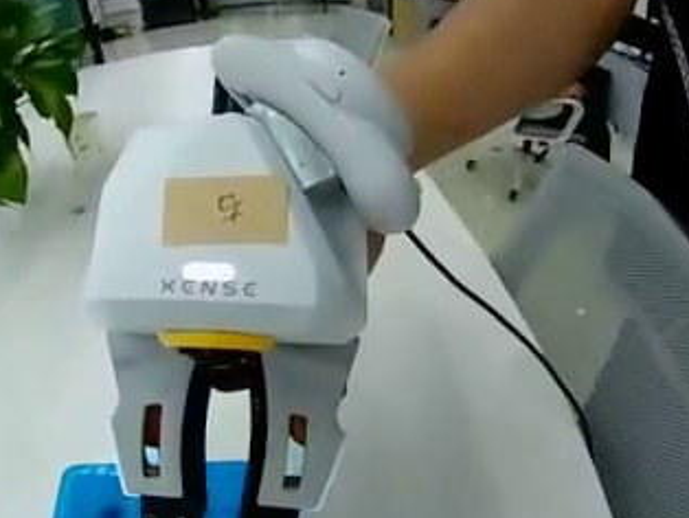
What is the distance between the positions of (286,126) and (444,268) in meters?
0.395

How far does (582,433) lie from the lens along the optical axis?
0.331m

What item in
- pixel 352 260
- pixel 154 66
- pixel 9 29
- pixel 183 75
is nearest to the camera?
pixel 352 260

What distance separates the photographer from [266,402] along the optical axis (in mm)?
151

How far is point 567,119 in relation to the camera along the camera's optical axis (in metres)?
1.992

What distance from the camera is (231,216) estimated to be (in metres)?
0.092

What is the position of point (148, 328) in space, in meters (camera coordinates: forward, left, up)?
(0.093, 0.042, -0.014)

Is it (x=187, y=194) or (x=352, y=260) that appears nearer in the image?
(x=187, y=194)

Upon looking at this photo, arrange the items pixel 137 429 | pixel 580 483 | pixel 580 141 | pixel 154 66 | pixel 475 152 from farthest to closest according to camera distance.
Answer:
pixel 475 152 > pixel 580 141 > pixel 154 66 > pixel 580 483 > pixel 137 429

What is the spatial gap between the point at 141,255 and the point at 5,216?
0.650m

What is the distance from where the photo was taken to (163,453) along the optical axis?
0.466 ft

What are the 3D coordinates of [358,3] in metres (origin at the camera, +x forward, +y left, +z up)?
(5.981, -0.441, 3.667)

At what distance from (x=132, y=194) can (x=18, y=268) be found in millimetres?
490

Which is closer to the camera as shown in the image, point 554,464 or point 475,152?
point 554,464

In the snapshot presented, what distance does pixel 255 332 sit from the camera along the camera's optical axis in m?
0.096

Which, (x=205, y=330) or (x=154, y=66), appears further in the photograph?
(x=154, y=66)

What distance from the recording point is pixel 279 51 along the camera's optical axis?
101mm

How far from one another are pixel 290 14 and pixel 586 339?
21.743ft

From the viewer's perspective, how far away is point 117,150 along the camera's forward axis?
72.0cm

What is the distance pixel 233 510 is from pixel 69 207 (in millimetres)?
503

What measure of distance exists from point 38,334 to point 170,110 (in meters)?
0.642

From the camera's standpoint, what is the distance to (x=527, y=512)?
27.3 cm

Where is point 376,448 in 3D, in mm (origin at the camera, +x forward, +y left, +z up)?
(307, -27, -130)
